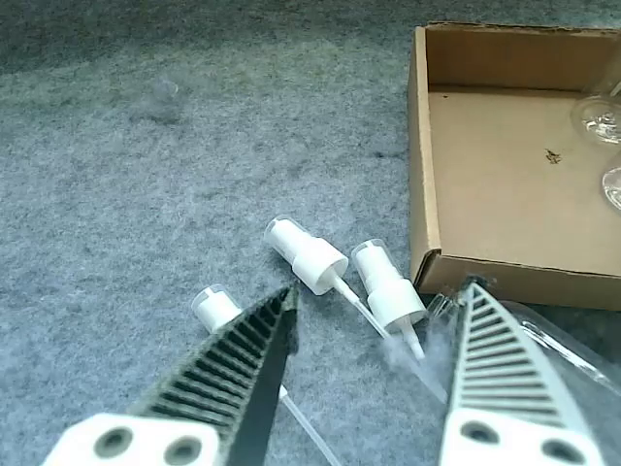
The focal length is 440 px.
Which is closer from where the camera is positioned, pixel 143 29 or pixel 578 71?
pixel 578 71

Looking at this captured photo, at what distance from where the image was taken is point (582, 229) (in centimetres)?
22.7

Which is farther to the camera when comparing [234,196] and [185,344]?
[234,196]

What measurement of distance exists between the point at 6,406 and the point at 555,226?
27.6cm

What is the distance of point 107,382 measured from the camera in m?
0.197

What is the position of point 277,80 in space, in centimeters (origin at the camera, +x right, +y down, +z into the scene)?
(-2.2, -10.2, 29.5)

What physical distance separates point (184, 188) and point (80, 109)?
10.2 cm

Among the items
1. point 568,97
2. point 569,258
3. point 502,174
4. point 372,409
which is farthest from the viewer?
point 568,97

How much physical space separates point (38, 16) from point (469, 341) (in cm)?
39.4

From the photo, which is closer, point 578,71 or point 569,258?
point 569,258

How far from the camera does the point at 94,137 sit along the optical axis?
27.3 centimetres

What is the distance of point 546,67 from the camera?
265 millimetres

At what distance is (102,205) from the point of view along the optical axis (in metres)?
0.247

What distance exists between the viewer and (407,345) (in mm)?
196

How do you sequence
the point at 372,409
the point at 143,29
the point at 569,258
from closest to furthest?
the point at 372,409 < the point at 569,258 < the point at 143,29

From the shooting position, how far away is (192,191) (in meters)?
0.250

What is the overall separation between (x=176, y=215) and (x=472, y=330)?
0.182m

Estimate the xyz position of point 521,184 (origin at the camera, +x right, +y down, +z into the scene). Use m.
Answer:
(0.117, -0.026, 0.242)

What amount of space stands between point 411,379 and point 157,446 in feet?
0.473

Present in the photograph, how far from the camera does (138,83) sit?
0.297m

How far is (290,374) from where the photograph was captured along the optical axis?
19.6 centimetres

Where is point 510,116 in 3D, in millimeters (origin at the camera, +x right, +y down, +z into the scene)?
(122, -70, 268)

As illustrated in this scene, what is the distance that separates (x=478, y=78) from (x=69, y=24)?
0.300m
